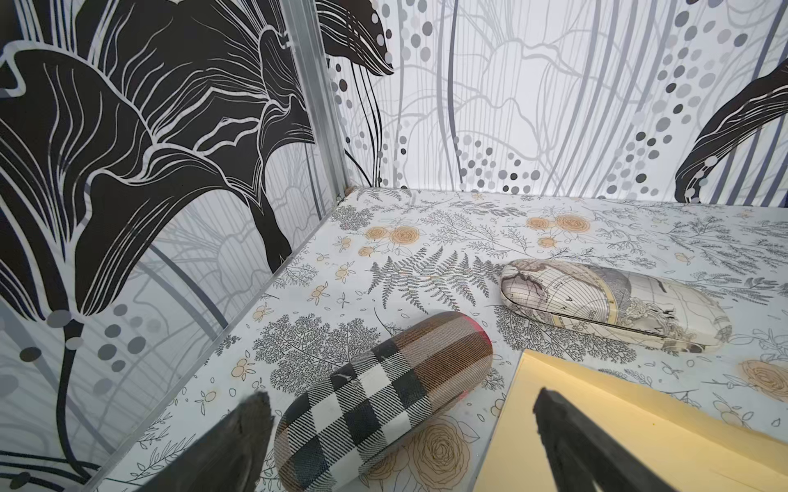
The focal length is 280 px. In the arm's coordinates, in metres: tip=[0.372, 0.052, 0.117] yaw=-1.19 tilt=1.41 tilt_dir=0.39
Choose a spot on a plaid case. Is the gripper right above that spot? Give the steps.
Plaid case: at (346, 422)
Where the gripper would land: below the picture
Gap right in the picture ≈ -0.037 m
Gap up in the picture ≈ 0.030 m
Picture right, in the arm's axes = (cos(yaw), sin(yaw)) = (cos(-1.19), sin(-1.19)) = (0.372, -0.928)
Picture up, in the arm's axes = (-sin(yaw), cos(yaw)) = (0.928, 0.372)
Move = gap right * picture right + gap up * picture up = -0.037 * (0.372, -0.928) + 0.030 * (0.928, 0.372) = (0.014, 0.045) m
Target = tip + move = (0.372, 0.052) + (0.014, 0.045) = (0.386, 0.097) m
Distance to move = sqrt(0.014^2 + 0.045^2) = 0.047 m
Lined up (within 0.02 m)? 0.047 >= 0.02, so no
